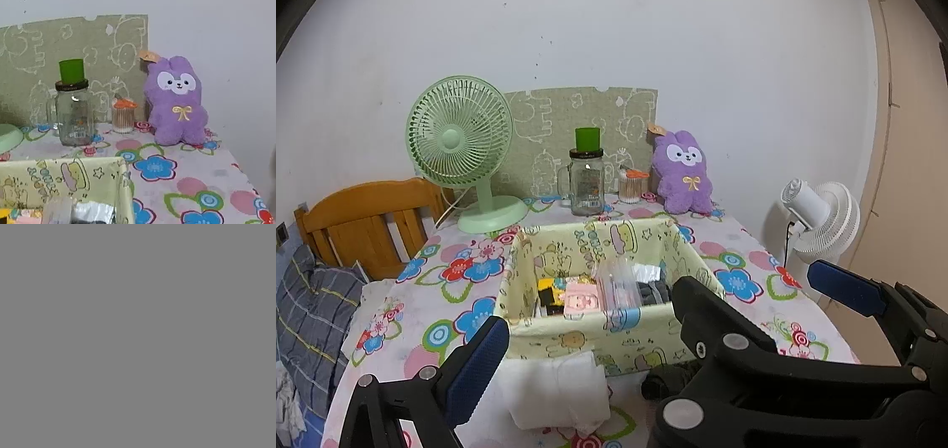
If I drew a straight line from the flowered table at (216, 178) to the surface at (107, 37), how long would it be?
(A) 0.702 metres (B) 0.240 metres (C) 0.410 metres (D) 1.202 metres
(C) 0.410 metres
So how much further back is the surface at (121, 153) than the surface at (139, 199), then?
(A) 0.303 metres (B) 0.140 metres
(B) 0.140 metres
Please compare the flowered table at (216, 178) and the surface at (210, 29) and say which is nearer to the camera.
(A) the surface at (210, 29) (B) the flowered table at (216, 178)
(B) the flowered table at (216, 178)
Can you tell how far the surface at (107, 37) is from the camera?
(A) 0.882 metres (B) 1.250 metres (C) 0.623 metres (D) 1.770 metres
(C) 0.623 metres
How far back from the lens is the surface at (220, 42)?
(A) 0.652 metres (B) 1.140 metres
(A) 0.652 metres
Tell me the distance from the viewpoint to the surface at (8, 4).
(A) 1.084 metres (B) 0.561 metres
(B) 0.561 metres
How far does the camera sit from the surface at (76, 121)?
(A) 0.529 metres (B) 0.333 metres (C) 0.209 metres (D) 0.132 metres
(A) 0.529 metres
